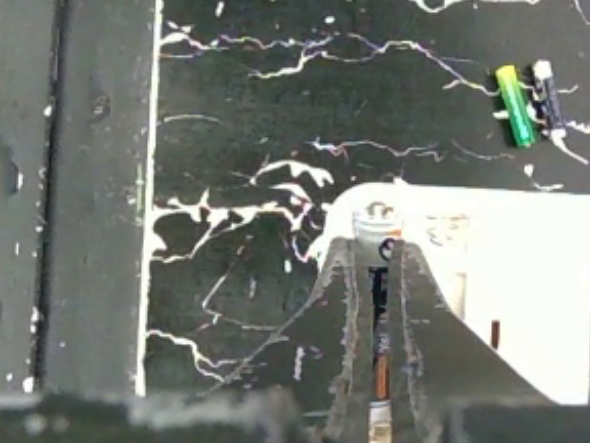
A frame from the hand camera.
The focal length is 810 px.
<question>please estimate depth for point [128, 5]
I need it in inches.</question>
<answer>14.5 inches</answer>
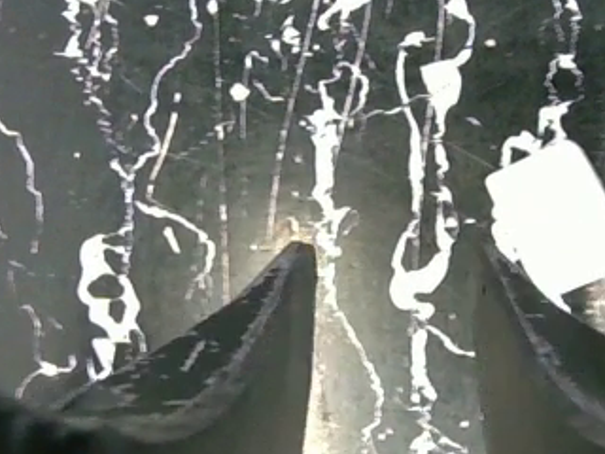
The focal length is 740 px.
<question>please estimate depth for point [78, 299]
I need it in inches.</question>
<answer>12.6 inches</answer>
